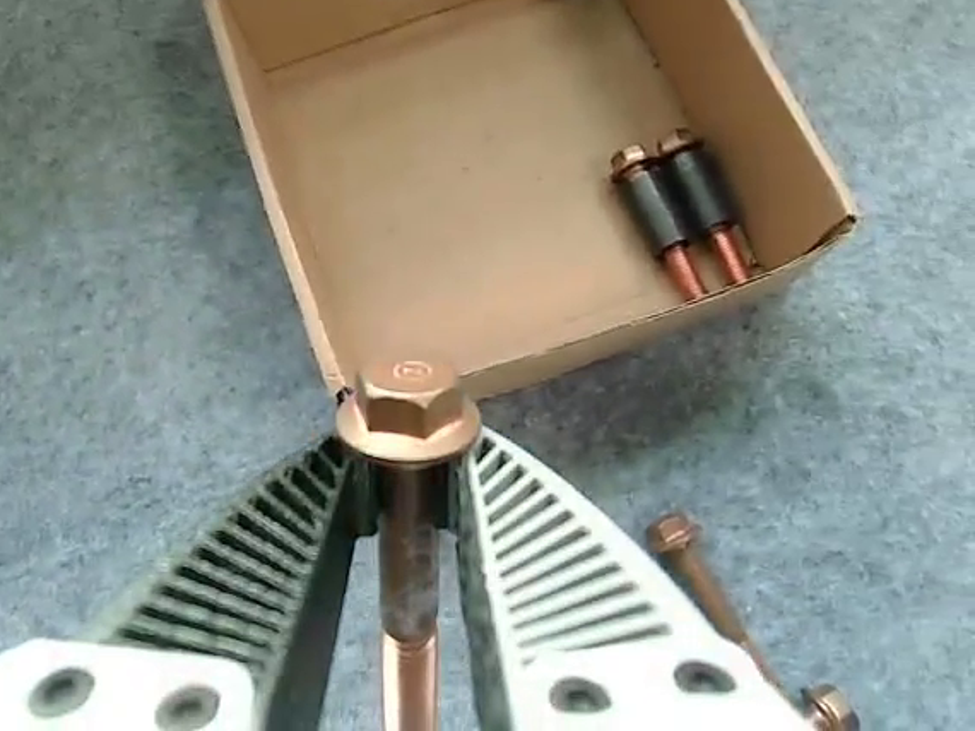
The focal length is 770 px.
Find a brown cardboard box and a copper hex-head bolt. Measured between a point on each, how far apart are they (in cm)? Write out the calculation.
Brown cardboard box: at (433, 124), depth ≈ 33.2 cm
Copper hex-head bolt: at (673, 534), depth ≈ 26.8 cm
Difference across the image ≈ 17.9 cm
Depth difference = 33.2 - 26.8 = 6.4 cm
Straight-line distance = √(difference across the image² + depth difference²) = √(17.9² + 6.4²) = 19.0 cm
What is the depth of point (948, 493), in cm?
27.8
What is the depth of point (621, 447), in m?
0.293
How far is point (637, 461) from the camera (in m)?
0.291
